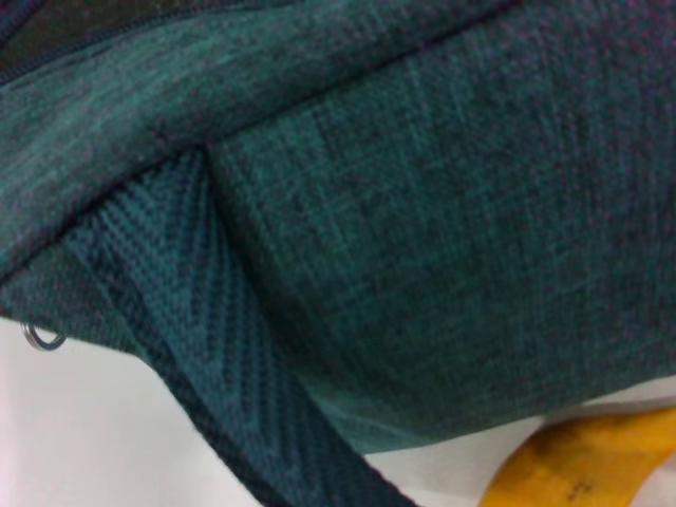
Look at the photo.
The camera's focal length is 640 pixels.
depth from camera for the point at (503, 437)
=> 20.9 centimetres
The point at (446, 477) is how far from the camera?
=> 21.6 centimetres
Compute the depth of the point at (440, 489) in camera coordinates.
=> 21.6 centimetres
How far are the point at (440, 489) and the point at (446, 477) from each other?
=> 0.4 centimetres
